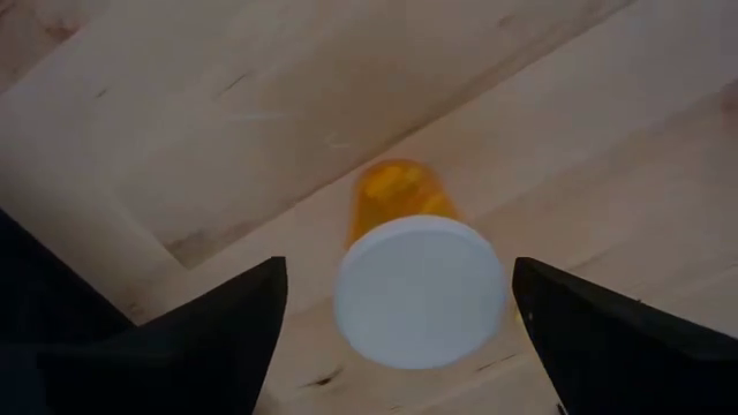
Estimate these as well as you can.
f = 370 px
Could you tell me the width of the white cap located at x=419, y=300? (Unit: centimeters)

About 4.3 cm across.

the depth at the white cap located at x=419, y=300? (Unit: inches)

The depth is 3.7 in.

